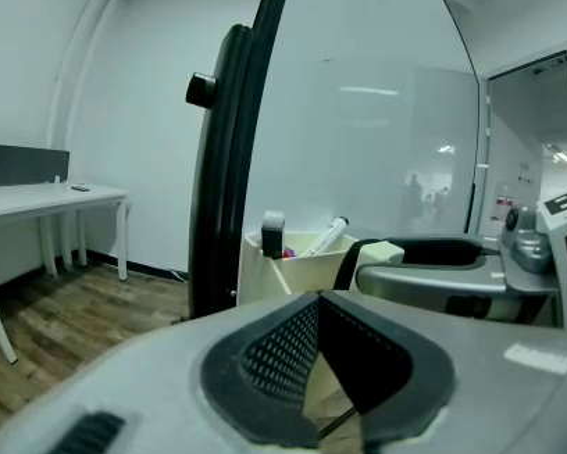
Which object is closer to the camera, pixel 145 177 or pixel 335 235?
pixel 335 235

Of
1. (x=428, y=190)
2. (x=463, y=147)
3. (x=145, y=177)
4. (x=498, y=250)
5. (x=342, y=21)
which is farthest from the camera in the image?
(x=145, y=177)

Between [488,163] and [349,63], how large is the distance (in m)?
2.41

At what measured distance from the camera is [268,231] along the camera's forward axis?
126mm

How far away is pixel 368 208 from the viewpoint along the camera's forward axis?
0.895 ft

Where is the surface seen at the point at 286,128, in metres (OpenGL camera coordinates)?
(0.002, 0.088, -0.173)

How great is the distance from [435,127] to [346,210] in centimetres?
36.1

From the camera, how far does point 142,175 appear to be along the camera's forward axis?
1.53 meters

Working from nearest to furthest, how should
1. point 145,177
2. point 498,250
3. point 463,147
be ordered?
point 498,250 < point 463,147 < point 145,177

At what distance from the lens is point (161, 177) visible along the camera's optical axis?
1544 mm

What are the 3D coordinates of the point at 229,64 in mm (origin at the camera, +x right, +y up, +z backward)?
(-43, 115, -123)

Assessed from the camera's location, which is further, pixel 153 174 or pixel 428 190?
pixel 153 174

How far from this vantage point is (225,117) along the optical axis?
0.13 m

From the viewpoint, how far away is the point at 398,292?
120 millimetres

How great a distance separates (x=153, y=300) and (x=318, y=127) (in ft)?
6.12

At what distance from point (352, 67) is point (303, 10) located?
0.284 feet

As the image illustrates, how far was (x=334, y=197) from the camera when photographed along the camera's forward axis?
0.23m

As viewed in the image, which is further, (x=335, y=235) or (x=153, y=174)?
(x=153, y=174)

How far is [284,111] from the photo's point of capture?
0.549ft

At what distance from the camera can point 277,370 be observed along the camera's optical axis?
76mm

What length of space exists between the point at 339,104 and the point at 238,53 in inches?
4.85

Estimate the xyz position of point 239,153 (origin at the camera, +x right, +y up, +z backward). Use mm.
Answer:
(-35, 57, -157)

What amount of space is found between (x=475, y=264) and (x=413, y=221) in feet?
1.04
